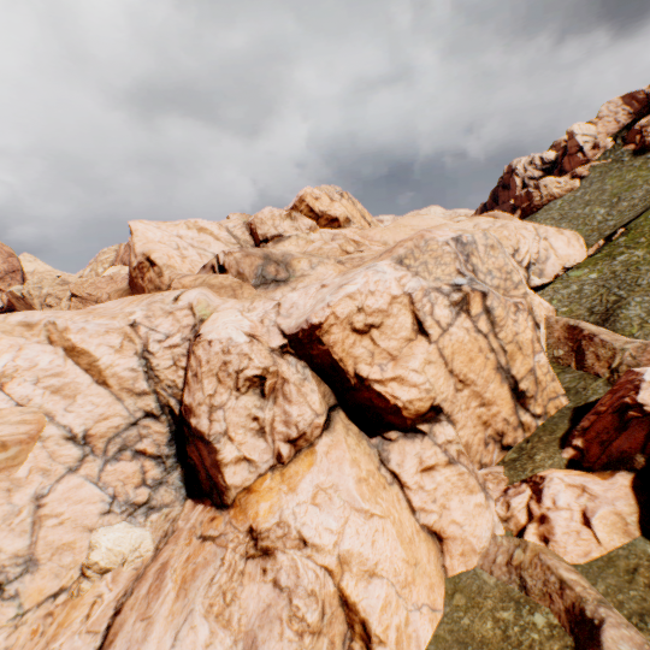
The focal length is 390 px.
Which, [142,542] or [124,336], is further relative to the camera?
[124,336]

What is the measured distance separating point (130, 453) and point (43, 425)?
5.34m

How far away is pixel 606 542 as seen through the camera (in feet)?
56.5

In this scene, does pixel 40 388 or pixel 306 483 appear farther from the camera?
pixel 40 388

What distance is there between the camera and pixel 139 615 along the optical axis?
1724 cm

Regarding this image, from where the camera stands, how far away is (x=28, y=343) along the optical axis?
2553 cm

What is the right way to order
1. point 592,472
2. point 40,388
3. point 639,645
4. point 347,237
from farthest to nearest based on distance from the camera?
point 347,237 > point 40,388 > point 592,472 > point 639,645

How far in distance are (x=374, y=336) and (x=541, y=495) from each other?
12466 millimetres

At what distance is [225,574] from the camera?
17175 mm

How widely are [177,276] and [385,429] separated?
2182cm

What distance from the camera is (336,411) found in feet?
76.6

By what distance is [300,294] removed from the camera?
28.3m

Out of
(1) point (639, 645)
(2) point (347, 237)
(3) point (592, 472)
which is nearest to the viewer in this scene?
(1) point (639, 645)

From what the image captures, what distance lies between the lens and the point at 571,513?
18477 mm

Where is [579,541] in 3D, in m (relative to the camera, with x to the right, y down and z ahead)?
(11.98, 10.18, 17.40)

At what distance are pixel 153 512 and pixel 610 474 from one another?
2683 centimetres

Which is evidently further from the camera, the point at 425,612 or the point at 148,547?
the point at 148,547

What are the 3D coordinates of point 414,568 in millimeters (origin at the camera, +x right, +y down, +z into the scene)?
(4283, 11650, 17713)

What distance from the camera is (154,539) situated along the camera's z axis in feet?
74.4

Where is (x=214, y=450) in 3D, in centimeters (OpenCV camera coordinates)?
(-615, 706, 2126)

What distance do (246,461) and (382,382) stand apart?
8.85 meters

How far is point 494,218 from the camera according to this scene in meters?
47.4

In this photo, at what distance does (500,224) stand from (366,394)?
30558 millimetres
